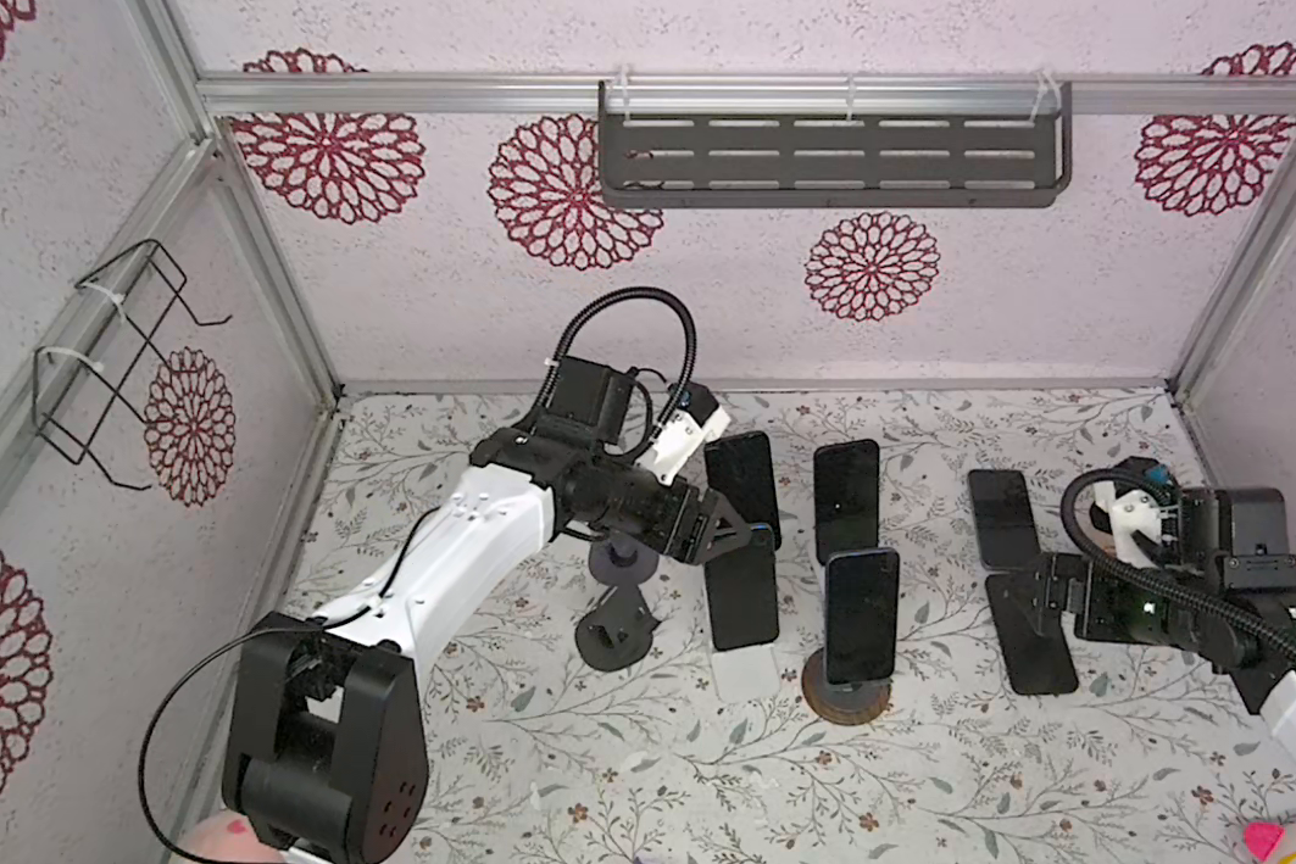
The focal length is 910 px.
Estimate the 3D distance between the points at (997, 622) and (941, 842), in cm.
25.8
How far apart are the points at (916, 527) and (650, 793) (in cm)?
44.8
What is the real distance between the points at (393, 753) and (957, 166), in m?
0.79
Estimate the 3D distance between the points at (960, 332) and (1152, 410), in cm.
27.8
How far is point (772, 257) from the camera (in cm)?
113.9
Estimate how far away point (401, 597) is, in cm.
52.1
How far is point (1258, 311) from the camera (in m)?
1.14
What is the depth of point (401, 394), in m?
1.25
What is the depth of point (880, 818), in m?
0.87
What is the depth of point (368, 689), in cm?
46.6
